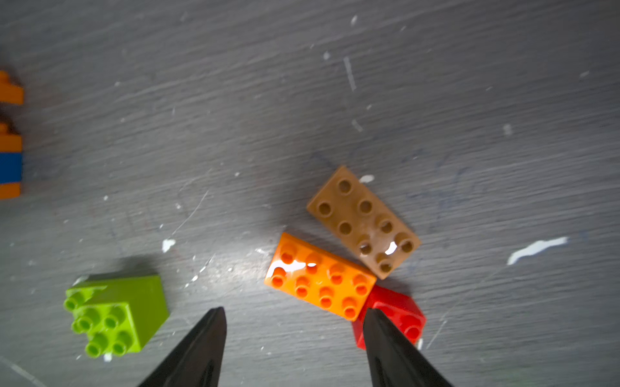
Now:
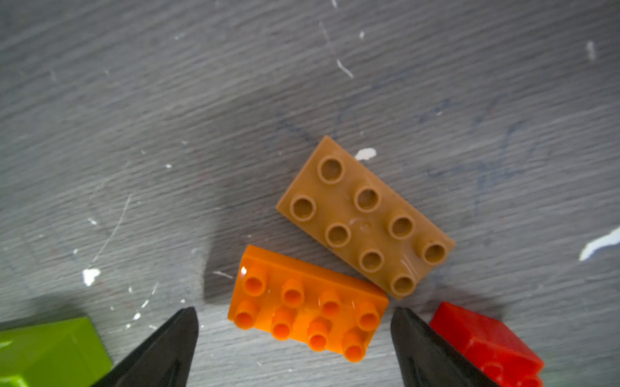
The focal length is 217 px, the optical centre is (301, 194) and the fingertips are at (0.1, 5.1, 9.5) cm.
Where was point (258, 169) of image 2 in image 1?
[295, 182]
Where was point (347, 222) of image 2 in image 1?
[351, 220]
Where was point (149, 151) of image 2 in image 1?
[225, 163]
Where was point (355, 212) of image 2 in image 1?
[357, 215]
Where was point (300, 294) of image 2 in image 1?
[316, 268]
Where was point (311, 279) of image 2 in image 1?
[324, 259]
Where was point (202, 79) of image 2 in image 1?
[267, 123]
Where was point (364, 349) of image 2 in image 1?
[357, 310]
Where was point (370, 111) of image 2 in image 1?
[371, 152]
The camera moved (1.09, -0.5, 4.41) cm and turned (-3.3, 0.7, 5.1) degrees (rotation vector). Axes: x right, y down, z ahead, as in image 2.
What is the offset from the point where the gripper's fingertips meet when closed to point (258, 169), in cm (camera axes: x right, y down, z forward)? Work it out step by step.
Match in image 1: (295, 182)
Lens distortion: small
Without the rotation = (295, 182) rotated by (3.3, -0.7, -5.1) degrees = (291, 170)
Shift in x = 291 − 258 = 33 px
Pixels from centre = 291 − 301 = -10 px
Depth = (focal length × move right − pixels from centre × move ahead) / shift = (217 × 1.09 − (-10) × 4.41) / 33 = (236.53 − (-44.1)) / 33 = 280.63 / 33 = 8.5 cm
Right of the camera = (x − centre x) × depth / focal length = (258 − 301) × 8.5 / 217 = -1.7 cm
Down from the camera = (y − centre y) × depth / focal length = (169 − 194) × 8.5 / 217 = -1.0 cm
From the fingertips = (right, down, depth) − fingertips = (-1.7, -1.0, 8.5) − (0.1, 5.1, 9.5) = (-1.8, -6.1, -1.0) cm
Between the fingers? no
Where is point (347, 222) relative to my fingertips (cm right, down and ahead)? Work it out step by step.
Match in image 1: (351, 220)
Lens distortion: small
Without the rotation = (351, 220) rotated by (3.3, -0.7, -5.1) degrees = (350, 203)
Shift in y = 203 − 222 = -19 px
Pixels from centre = 203 − 194 = 9 px
Depth = (focal length × move down − pixels from centre × move ahead) / shift = (217 × (-0.5) − 9 × 4.41) / (-19) = (-108.5 − 39.69) / (-19) = -148.19 / (-19) = 7.8 cm
Right of the camera = (x − centre x) × depth / focal length = (347 − 301) × 7.8 / 217 = 1.7 cm
Down from the camera = (y − centre y) × depth / focal length = (222 − 194) × 7.8 / 217 = 1.0 cm
From the fingertips = (right, down, depth) − fingertips = (1.7, 1.0, 7.8) − (0.1, 5.1, 9.5) = (1.6, -4.1, -1.7) cm
Between the fingers? no
